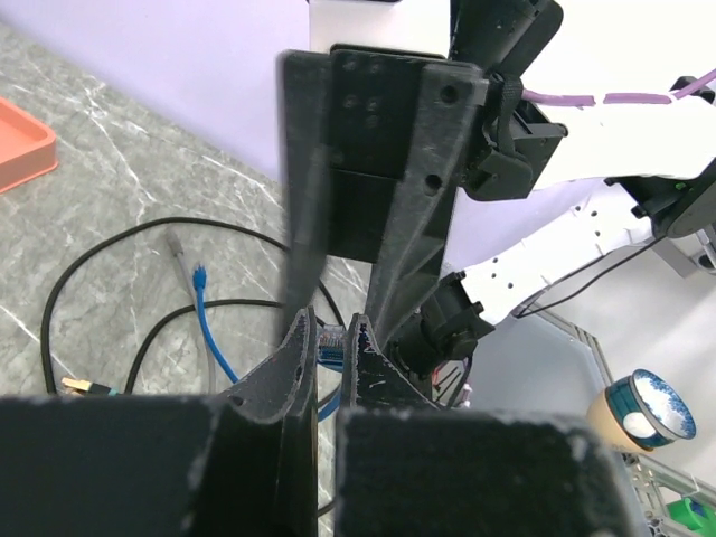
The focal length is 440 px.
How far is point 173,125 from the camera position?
0.67m

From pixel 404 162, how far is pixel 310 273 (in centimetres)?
5.8

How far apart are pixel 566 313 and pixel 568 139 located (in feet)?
2.66

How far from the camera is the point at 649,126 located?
1.068 feet

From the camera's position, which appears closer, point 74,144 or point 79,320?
point 79,320

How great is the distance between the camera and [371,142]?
0.575ft

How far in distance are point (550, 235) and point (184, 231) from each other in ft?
1.42

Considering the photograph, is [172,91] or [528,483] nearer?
[528,483]

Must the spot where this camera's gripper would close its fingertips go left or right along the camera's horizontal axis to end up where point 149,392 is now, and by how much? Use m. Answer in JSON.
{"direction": "left", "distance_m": 0.184}

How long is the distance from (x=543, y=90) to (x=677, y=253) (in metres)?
0.37

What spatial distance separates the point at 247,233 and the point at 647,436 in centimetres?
66.8

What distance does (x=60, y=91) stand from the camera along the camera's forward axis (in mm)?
586

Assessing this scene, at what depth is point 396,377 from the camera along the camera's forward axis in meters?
0.09

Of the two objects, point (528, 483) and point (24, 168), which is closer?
point (528, 483)

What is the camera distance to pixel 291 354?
4.08 inches

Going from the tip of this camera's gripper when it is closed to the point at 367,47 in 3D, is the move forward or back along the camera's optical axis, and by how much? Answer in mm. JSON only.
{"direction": "forward", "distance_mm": 21}

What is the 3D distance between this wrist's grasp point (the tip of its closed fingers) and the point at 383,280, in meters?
0.03

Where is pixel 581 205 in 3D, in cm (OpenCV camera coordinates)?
(24.1, -7.1, 46.6)

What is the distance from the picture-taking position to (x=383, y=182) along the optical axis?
0.594 ft

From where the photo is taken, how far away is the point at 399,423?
3.3cm

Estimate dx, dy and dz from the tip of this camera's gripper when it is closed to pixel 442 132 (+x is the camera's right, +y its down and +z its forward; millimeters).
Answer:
(38, -70, 15)

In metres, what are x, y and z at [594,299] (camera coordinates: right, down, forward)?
(0.536, 0.063, 0.980)

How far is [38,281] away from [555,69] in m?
0.67

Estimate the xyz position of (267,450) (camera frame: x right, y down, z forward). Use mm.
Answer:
(-9, 19, 47)

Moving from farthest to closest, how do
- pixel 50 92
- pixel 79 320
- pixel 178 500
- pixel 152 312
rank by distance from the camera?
1. pixel 50 92
2. pixel 152 312
3. pixel 79 320
4. pixel 178 500

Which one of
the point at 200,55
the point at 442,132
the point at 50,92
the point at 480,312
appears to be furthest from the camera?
the point at 200,55

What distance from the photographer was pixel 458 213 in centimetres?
79.4
